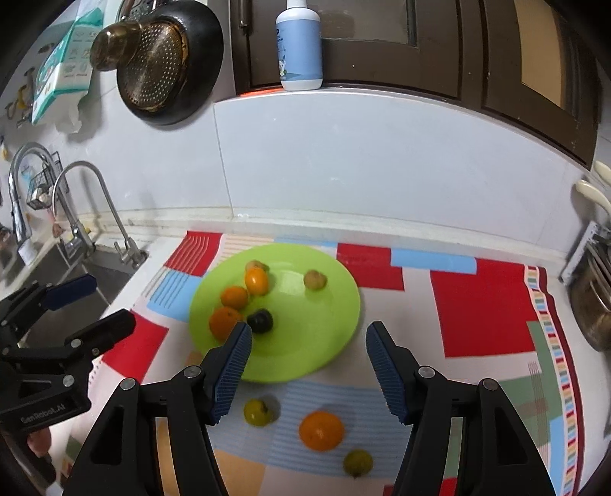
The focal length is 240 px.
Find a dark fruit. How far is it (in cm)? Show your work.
Pixel: (261, 320)
Opposite edges: (255, 311), (267, 332)
Size in pixels = √((267 − 255)² + (332 − 311)²) = 24 px
Real size ≈ 2.7 cm
Distance = focal length × real size / size in pixels = 240 × 2.7 / 24 = 27.0 cm
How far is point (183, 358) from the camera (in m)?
0.240
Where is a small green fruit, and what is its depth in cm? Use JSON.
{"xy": [357, 462], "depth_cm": 14.0}
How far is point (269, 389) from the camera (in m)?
0.217
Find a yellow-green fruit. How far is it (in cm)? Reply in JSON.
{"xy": [256, 411], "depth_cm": 17.8}
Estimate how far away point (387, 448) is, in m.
0.163
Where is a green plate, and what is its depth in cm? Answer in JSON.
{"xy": [316, 336], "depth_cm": 25.5}
